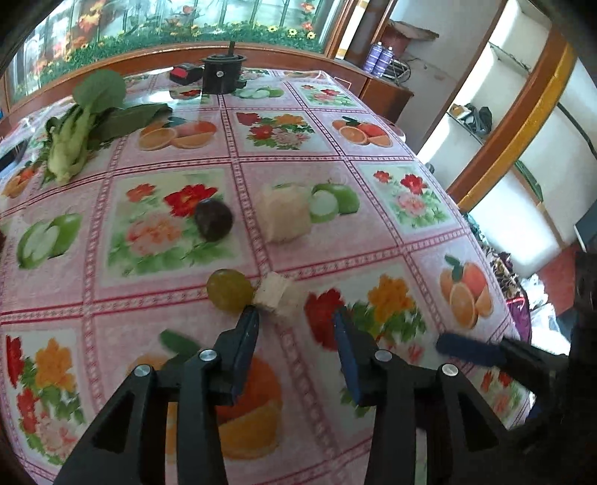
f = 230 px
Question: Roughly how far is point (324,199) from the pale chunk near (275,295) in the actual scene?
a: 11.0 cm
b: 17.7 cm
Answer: a: 11.0 cm

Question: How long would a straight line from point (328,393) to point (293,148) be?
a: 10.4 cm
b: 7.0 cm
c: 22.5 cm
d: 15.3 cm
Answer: c: 22.5 cm

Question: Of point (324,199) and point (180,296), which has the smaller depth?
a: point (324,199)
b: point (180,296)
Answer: b: point (180,296)

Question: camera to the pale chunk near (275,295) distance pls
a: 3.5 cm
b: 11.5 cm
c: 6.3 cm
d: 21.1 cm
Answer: b: 11.5 cm

